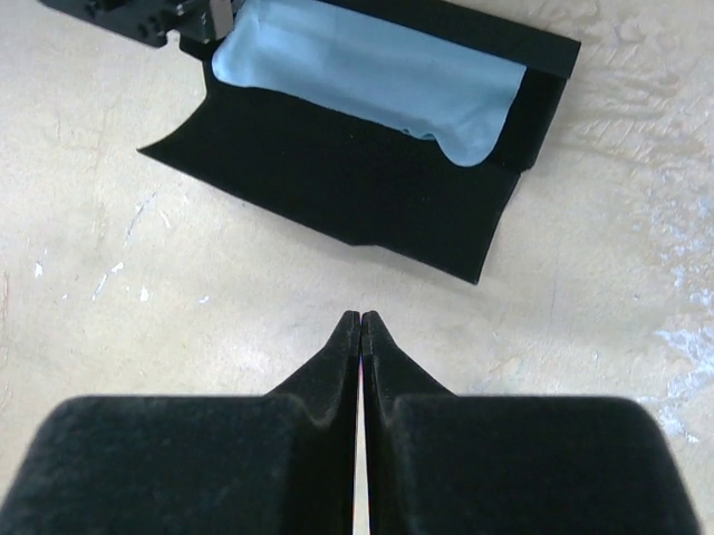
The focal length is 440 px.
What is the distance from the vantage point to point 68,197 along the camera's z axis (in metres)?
0.248

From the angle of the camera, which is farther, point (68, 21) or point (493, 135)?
point (68, 21)

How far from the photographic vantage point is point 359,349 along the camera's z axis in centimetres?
10.7

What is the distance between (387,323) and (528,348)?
0.226 feet

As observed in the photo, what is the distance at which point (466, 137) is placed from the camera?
0.198 metres

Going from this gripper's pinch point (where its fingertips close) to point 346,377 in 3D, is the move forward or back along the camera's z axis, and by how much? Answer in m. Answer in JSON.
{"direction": "back", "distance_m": 0.061}

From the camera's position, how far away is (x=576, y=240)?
0.655ft

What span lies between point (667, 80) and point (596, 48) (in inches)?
1.29

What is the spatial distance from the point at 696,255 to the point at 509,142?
0.097 m

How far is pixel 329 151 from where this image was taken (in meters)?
0.213

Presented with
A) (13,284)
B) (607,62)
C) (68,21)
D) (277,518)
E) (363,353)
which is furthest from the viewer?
(13,284)

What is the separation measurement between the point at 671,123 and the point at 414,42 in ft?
0.382

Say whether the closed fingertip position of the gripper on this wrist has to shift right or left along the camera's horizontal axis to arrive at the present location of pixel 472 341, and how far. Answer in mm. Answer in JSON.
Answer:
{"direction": "right", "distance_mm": 54}

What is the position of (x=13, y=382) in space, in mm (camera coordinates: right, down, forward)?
(-221, 69, 272)

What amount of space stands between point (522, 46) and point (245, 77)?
12.6 centimetres

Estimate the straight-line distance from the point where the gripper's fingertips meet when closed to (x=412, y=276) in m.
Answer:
0.072

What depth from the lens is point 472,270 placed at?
0.663 ft

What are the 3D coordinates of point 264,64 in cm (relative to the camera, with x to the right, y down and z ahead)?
(-4.9, -10.3, 21.4)

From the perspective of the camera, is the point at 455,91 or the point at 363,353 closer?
the point at 363,353

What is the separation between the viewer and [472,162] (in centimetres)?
19.7

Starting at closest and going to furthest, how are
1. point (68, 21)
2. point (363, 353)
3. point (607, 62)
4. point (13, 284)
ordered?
point (363, 353) → point (607, 62) → point (68, 21) → point (13, 284)

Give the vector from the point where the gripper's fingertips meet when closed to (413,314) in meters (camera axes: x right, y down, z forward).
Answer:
(0.025, 0.005, 0.069)

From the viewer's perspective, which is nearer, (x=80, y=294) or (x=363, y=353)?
(x=363, y=353)

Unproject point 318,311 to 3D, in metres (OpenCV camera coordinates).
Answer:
(-0.024, 0.020, 0.228)

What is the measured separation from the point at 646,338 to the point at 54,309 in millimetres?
321

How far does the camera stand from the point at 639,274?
19.6 centimetres

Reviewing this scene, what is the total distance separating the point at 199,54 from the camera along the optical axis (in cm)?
21.8
